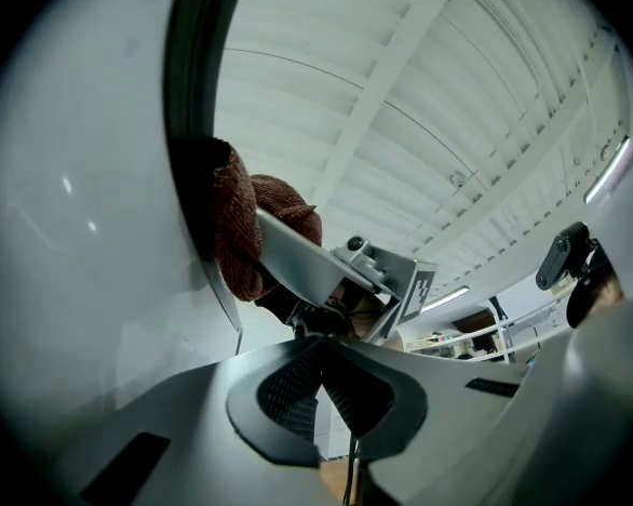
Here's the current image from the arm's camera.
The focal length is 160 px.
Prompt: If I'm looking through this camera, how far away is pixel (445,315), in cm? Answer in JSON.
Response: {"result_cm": 321.7}

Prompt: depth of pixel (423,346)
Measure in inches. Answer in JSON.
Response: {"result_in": 103.9}

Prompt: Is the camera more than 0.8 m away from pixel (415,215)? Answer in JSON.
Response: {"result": true}

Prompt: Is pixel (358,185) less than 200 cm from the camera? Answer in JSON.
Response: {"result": true}

